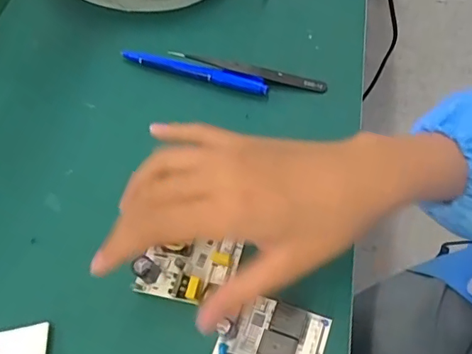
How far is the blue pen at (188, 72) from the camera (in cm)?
40.3
